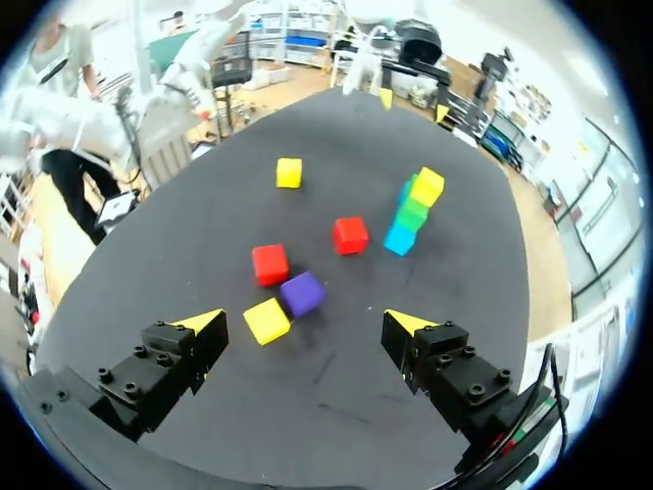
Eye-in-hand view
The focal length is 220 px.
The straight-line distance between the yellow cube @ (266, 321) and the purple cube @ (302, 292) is 4 cm.
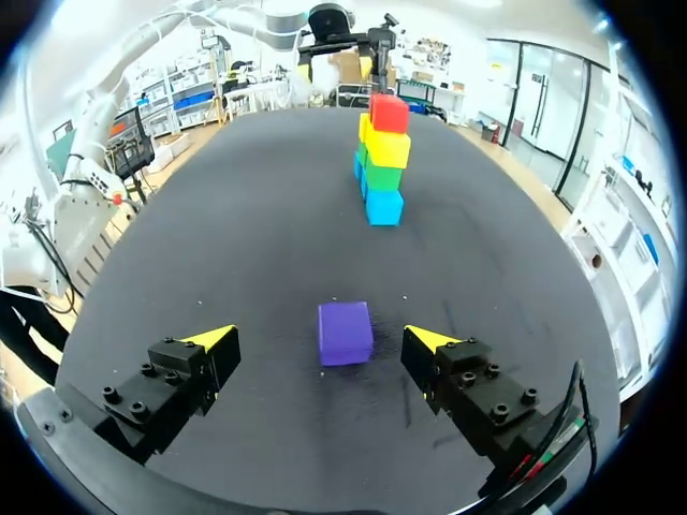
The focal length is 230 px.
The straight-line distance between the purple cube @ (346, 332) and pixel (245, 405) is 8 cm.
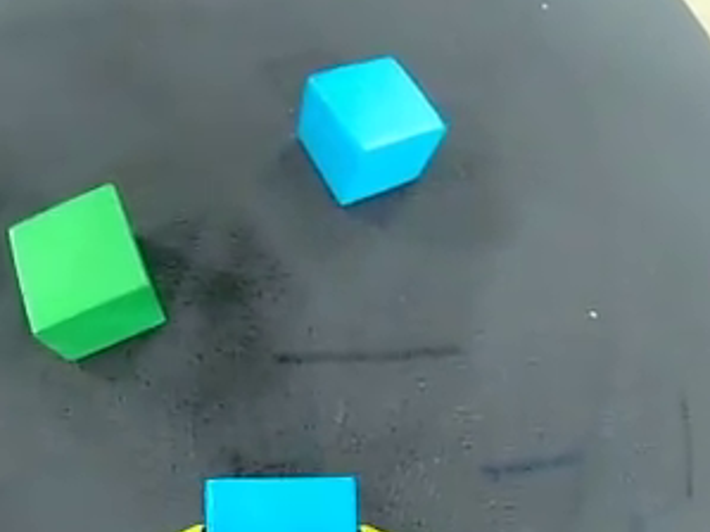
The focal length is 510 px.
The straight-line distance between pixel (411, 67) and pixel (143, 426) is 16 cm.
